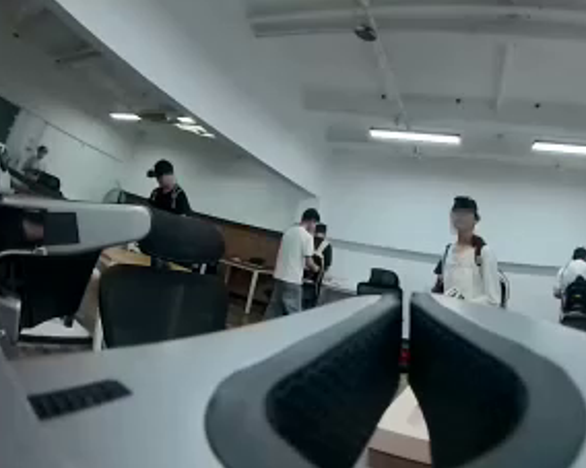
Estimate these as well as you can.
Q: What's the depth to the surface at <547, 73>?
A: Its depth is about 227.6 centimetres.
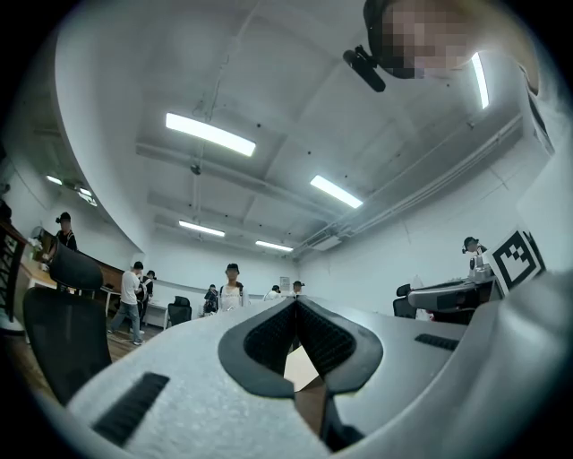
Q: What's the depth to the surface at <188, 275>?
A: Its depth is about 354.8 centimetres.
